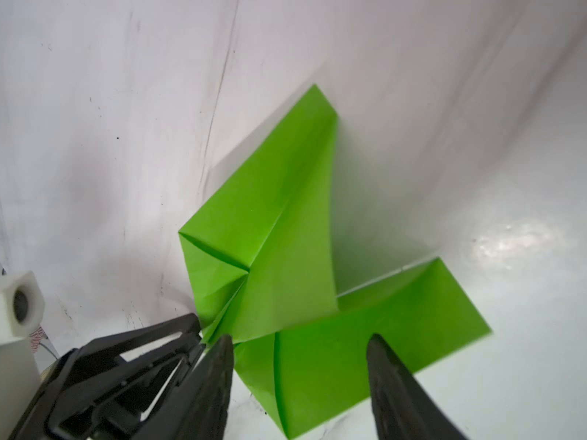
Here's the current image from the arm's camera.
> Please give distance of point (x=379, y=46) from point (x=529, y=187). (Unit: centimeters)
I'd say 7.4 centimeters.
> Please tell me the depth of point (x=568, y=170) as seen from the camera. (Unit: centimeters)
Point (x=568, y=170) sits about 8.0 centimeters away.
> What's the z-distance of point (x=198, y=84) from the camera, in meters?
I'd say 0.136 meters.
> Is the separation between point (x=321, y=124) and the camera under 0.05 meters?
No.
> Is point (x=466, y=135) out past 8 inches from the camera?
No.
